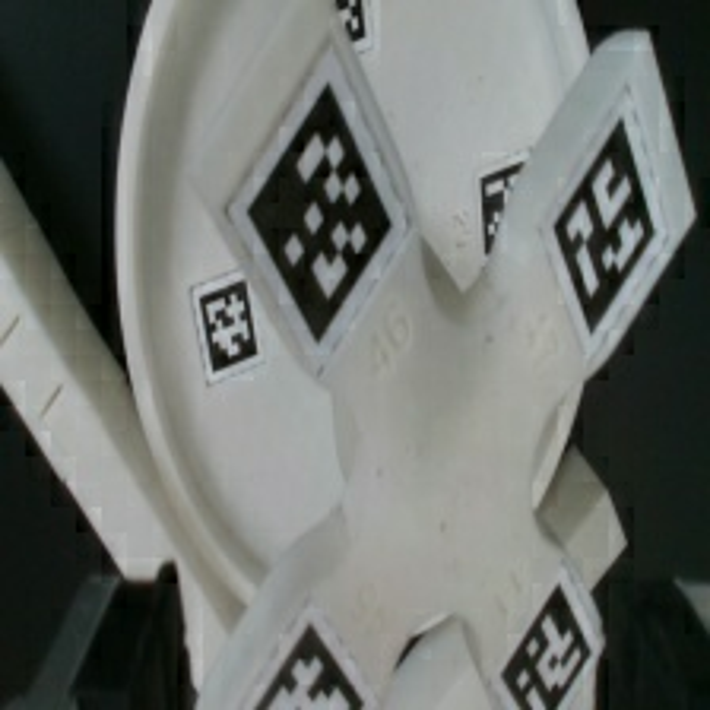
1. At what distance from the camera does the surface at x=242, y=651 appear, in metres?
0.115 m or so.
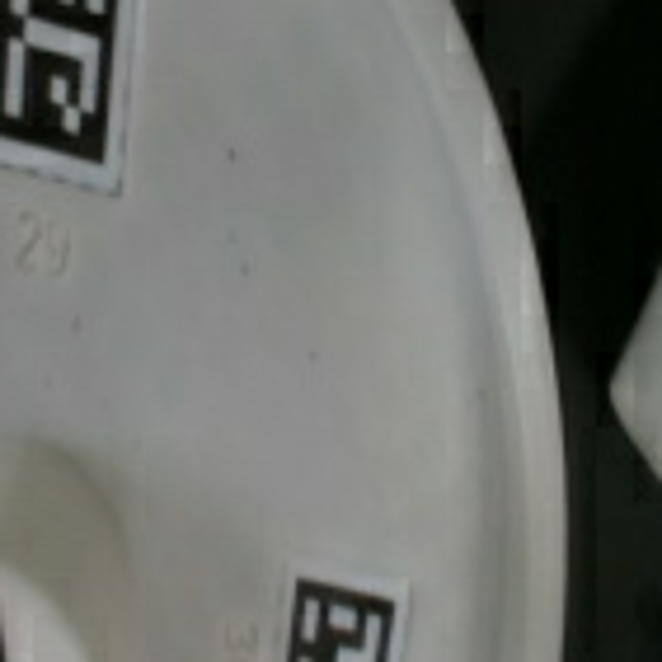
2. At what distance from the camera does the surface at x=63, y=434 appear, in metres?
0.136 m or so.
